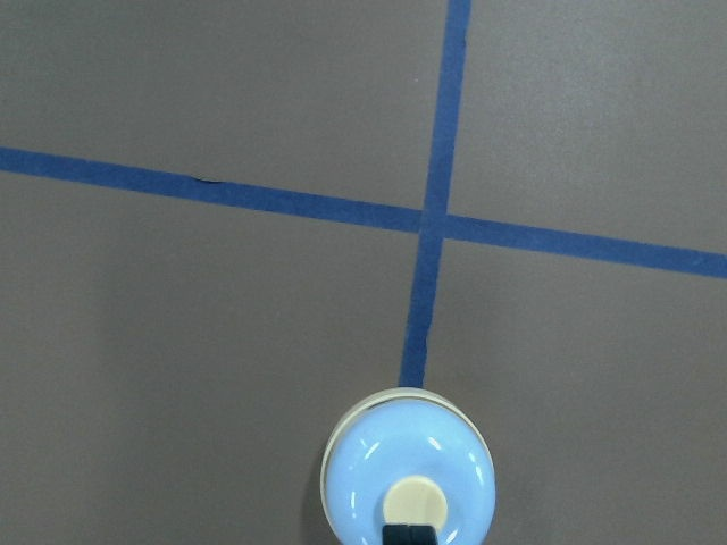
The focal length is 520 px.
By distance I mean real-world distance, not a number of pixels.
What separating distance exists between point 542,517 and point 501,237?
111 millimetres

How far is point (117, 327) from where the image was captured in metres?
0.21

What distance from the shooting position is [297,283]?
21.3 cm

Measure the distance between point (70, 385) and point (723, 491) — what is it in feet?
0.86

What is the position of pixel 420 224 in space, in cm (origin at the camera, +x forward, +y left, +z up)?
(21.5, -2.3, 1.9)

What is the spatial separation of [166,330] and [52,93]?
11.3cm

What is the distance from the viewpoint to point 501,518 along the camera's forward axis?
20.4 cm

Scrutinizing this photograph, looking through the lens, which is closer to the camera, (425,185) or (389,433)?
(389,433)

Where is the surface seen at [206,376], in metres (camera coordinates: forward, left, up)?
(0.209, 0.063, -0.042)

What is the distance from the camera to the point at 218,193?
217 mm

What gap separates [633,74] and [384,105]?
10.6cm

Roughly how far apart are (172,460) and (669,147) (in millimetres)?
239

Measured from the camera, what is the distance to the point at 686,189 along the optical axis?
0.711 ft

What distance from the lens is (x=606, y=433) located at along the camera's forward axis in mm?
207

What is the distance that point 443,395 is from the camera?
208 millimetres

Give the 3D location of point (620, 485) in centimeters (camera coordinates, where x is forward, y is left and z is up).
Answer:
(20.5, -10.1, -8.4)

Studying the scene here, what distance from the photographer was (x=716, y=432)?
0.679 feet

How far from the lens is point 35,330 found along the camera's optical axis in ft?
0.69

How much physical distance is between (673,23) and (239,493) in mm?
266
